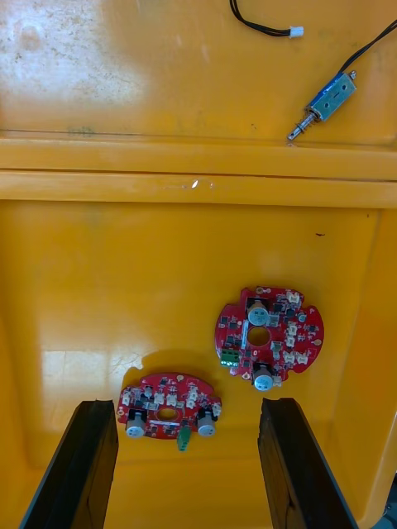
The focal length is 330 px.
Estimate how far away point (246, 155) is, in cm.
17.3
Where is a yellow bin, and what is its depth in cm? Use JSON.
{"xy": [134, 177], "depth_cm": 17.2}
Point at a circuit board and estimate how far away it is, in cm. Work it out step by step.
Pixel: (284, 335)
Opposite edges: (218, 319), (319, 349)
Span in pixels = sqrt((319 - 218)^2 + (349 - 319)^2) = 105 px
Actual span ≈ 9.0 cm
Depth = focal length * actual span / span in pixels = 330 * 9.0 / 105 = 28.3 cm
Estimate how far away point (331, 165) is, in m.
0.178
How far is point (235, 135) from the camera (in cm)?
23.0
